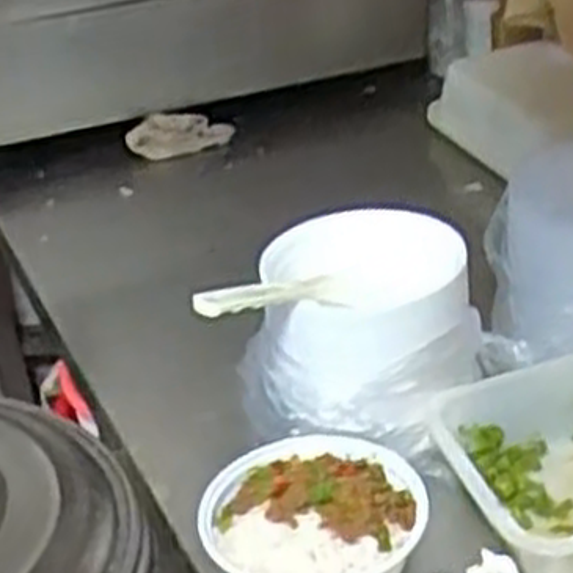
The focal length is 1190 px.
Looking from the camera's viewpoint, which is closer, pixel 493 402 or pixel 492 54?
pixel 493 402

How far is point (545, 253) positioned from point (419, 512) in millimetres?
288

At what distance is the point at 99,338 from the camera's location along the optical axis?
1.619 metres

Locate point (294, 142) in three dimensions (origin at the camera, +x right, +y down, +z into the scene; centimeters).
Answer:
(1.1, -19.5, 161.1)

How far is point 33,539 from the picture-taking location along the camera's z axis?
84.7cm

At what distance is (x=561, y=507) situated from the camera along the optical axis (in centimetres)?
93.0

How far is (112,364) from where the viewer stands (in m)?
1.618

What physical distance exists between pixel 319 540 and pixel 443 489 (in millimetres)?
141

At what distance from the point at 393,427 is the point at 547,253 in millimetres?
220

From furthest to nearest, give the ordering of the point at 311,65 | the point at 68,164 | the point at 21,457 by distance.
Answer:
the point at 311,65 → the point at 68,164 → the point at 21,457

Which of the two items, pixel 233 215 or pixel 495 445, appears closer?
pixel 495 445

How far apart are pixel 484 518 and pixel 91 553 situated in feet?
0.974

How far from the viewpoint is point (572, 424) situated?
1004 mm

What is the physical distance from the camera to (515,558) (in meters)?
0.856

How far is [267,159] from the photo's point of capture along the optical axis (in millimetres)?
1586

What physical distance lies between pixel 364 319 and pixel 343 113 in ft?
2.612

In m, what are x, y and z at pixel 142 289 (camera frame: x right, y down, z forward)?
(-0.192, 0.005, 1.597)

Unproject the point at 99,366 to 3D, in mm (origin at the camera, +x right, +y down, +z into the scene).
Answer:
(-253, 109, 1625)

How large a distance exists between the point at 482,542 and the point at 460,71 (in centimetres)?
84.1

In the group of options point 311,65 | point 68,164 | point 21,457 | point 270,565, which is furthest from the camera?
point 311,65

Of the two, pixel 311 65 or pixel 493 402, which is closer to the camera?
pixel 493 402

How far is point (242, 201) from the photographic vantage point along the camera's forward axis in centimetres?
157.9

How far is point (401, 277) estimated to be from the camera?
96.0cm
